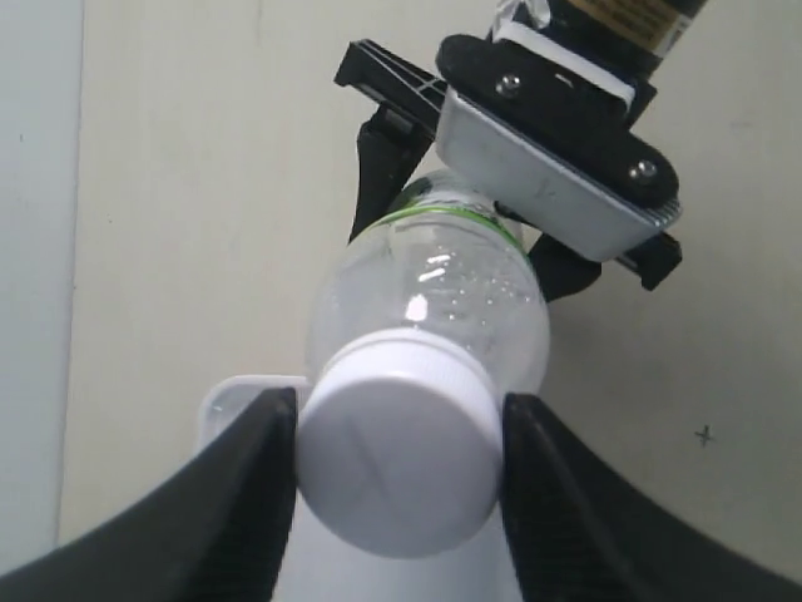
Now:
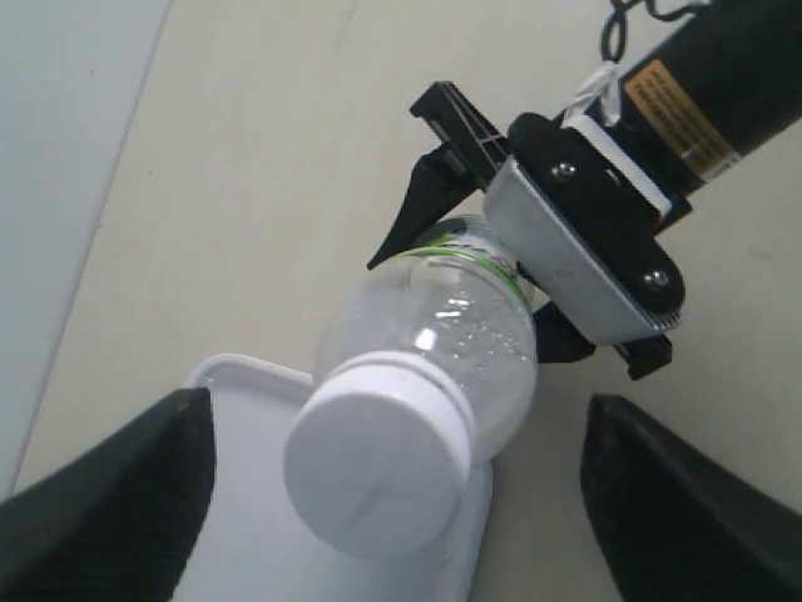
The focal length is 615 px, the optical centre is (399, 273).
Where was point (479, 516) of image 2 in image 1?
hidden
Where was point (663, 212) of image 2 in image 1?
[628, 100]
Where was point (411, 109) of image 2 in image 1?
[336, 80]
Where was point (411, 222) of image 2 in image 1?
[374, 195]
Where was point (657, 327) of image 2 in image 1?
[658, 223]
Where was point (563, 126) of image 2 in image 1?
[494, 39]
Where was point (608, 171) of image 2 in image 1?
[557, 75]
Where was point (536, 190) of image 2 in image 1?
[486, 114]
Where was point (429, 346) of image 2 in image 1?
[422, 316]
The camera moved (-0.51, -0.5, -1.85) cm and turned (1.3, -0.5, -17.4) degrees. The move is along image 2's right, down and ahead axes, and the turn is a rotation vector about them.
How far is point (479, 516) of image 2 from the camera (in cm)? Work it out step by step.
Same point in image 1: hidden, so can't triangulate
Depth by eye ≈ 32.7 cm
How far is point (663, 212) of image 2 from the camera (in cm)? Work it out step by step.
Same point in image 1: (628, 100)
Lens distortion: small
Without the rotation = (628, 100) rotated by (-1.3, 0.5, 17.4) degrees = (672, 191)
Disparity in y = 191 − 212 = -21 px
Pixels from centre = 191 − 273 = -82 px
Depth = (focal length × move down − pixels from centre × move ahead) ÷ disparity = (615 × (-0.5) − (-82) × (-1.85)) ÷ (-21) = (-307.5 − 151.7) ÷ (-21) = -459.2 ÷ (-21) = 21.9 cm
